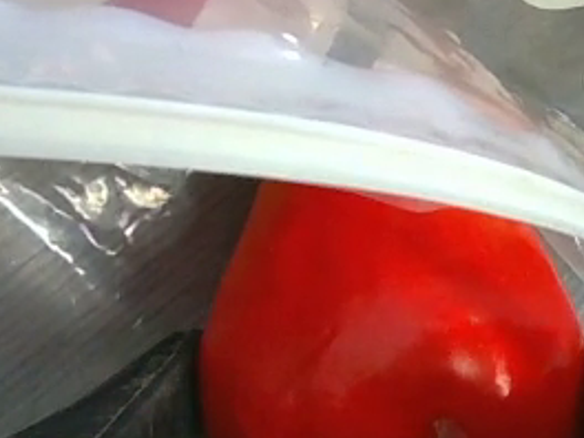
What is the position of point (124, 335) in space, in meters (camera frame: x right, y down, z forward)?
(-0.029, 0.021, 0.157)

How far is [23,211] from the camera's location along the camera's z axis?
0.15 metres

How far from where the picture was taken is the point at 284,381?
116 millimetres

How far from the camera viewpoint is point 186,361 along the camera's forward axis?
133 millimetres

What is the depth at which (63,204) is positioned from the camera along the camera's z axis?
0.15m

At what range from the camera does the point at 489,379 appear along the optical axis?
0.11m

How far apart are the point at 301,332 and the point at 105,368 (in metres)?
0.05

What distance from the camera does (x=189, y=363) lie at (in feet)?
0.44

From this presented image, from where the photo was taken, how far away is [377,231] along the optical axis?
0.12 metres

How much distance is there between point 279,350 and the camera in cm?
11.8

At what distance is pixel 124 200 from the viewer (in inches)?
6.16

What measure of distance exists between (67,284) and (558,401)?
3.32 inches

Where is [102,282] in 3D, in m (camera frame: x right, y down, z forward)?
(-0.032, 0.011, 0.155)

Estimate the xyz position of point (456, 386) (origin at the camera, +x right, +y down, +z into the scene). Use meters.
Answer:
(0.022, 0.022, 0.113)
